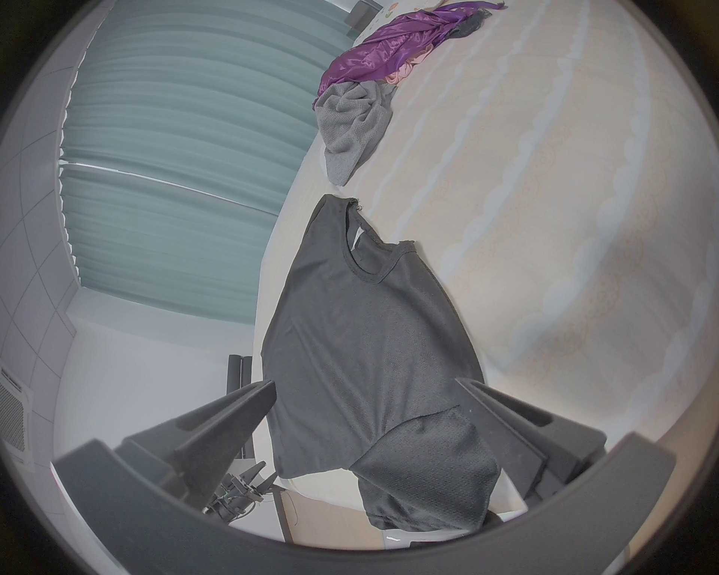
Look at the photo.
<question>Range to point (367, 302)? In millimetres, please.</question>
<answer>around 217 mm</answer>
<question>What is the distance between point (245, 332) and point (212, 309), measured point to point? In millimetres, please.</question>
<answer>around 544 mm</answer>
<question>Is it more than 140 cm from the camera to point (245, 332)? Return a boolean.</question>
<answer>true</answer>
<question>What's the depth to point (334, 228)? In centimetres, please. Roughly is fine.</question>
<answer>around 32 cm</answer>
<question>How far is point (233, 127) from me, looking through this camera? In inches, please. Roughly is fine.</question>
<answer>around 38 in</answer>
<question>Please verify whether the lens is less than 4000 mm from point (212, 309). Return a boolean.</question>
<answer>true</answer>
